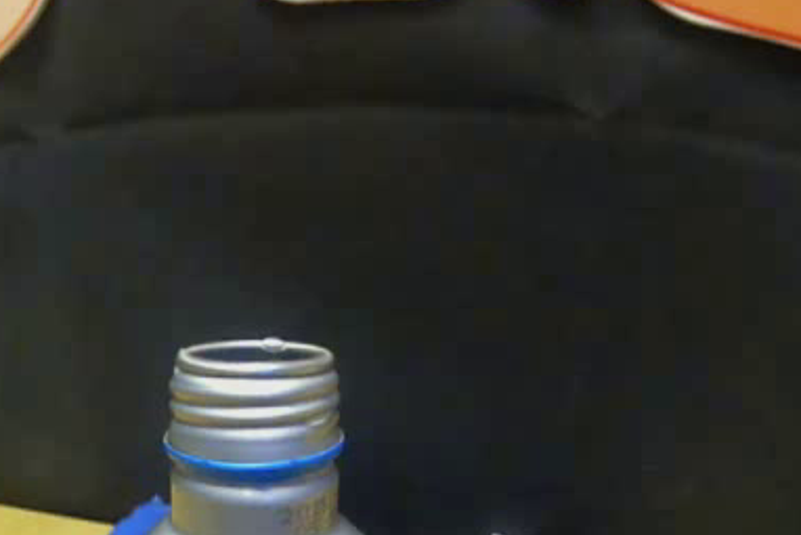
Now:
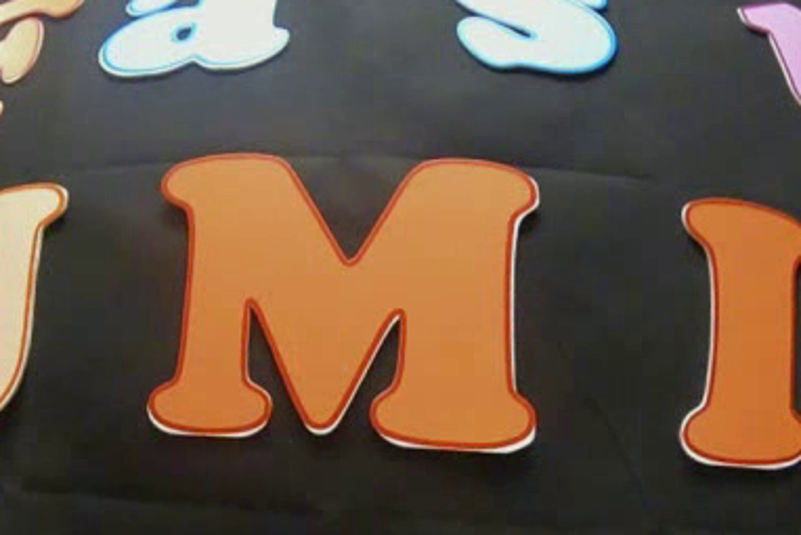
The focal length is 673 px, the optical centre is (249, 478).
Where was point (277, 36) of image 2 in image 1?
out of view
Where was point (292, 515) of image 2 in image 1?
[523, 114]
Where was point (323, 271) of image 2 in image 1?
out of view
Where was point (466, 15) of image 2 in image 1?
out of view
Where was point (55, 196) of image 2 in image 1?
out of view
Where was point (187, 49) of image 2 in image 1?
out of view
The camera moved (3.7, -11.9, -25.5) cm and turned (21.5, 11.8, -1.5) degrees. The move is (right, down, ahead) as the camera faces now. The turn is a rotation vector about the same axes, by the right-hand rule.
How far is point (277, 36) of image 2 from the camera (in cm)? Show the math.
Same point in image 1: out of view, so can't triangulate
Depth by eye ≈ 63.7 cm
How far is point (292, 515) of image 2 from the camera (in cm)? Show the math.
Same point in image 1: (523, 114)
Lens distortion: too large to triangulate
Depth by eye ≈ 59.5 cm
